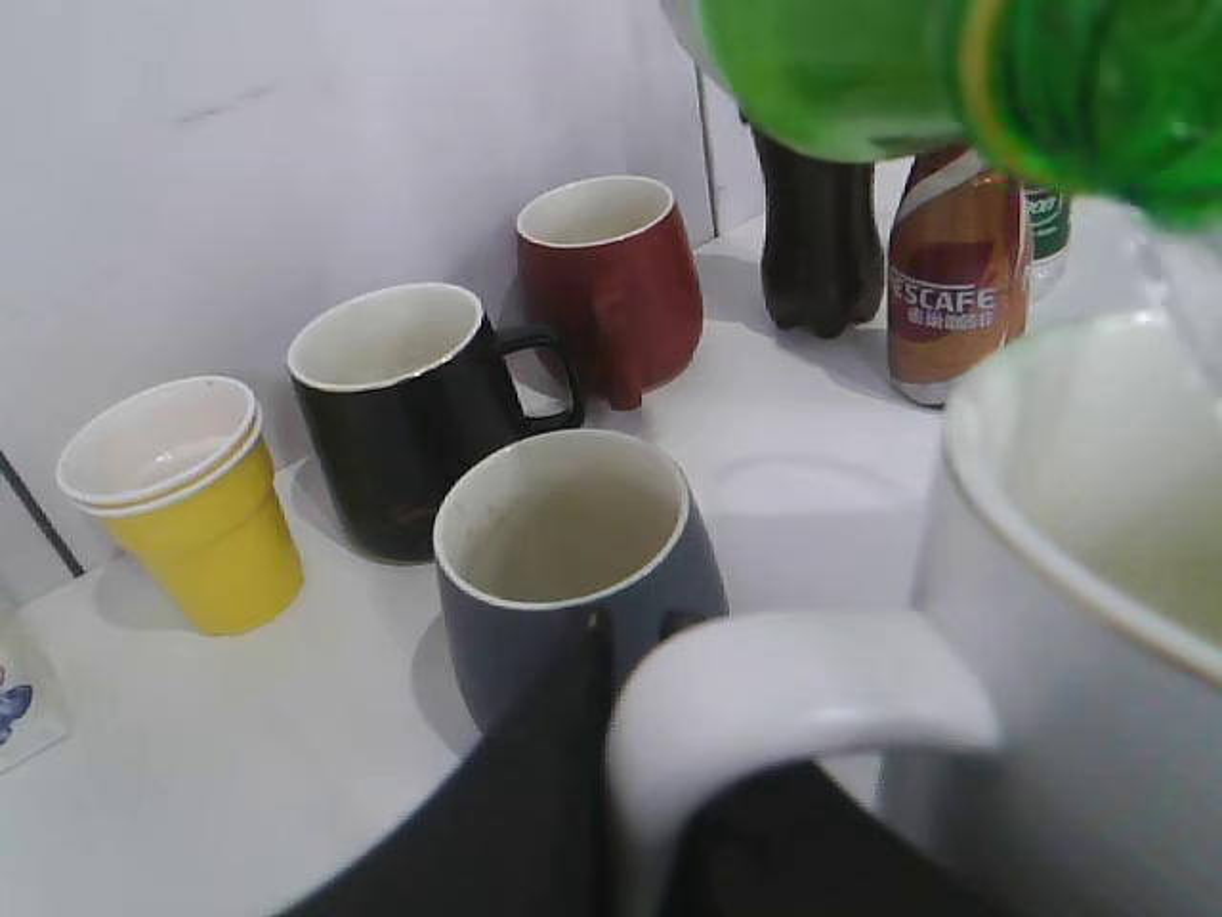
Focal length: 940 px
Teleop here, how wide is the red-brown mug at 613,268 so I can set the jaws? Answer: 9.1 cm
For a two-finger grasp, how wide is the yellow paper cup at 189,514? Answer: 6.4 cm
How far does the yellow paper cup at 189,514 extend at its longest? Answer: 10.1 cm
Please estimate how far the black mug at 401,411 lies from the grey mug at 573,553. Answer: 9.2 cm
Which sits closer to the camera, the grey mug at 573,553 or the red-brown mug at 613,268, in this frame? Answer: the grey mug
